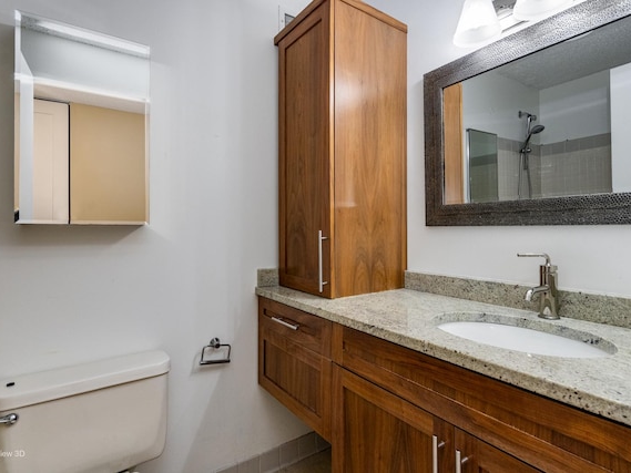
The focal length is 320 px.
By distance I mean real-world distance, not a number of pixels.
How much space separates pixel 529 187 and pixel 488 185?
150 millimetres

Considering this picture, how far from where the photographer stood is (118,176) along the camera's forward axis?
4.02ft

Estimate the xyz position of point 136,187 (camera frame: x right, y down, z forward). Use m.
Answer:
(-0.71, -0.19, 1.26)

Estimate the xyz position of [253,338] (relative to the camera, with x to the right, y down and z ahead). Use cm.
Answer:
(-32, 52, 163)

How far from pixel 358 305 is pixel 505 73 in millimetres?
1049

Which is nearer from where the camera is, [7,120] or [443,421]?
[443,421]

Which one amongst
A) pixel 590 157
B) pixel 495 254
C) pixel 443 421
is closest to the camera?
pixel 443 421

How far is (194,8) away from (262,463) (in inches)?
87.3

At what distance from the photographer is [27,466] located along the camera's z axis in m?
0.98

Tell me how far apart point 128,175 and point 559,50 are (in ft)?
5.26

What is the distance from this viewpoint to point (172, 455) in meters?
1.41

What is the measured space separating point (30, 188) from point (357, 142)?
1228 mm

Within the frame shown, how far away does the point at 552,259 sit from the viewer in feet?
3.71

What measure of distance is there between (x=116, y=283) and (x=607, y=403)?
1.49 m

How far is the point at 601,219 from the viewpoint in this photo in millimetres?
1018

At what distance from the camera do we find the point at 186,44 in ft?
4.74

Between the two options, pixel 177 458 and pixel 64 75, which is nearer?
pixel 64 75

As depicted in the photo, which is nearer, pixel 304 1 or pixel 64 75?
pixel 64 75

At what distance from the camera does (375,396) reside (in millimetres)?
993

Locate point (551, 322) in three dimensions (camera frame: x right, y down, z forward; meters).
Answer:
(0.72, 0.27, 1.02)

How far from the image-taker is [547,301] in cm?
107

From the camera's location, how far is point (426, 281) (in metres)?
1.49

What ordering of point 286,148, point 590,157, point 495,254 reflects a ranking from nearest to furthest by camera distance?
point 590,157 → point 495,254 → point 286,148
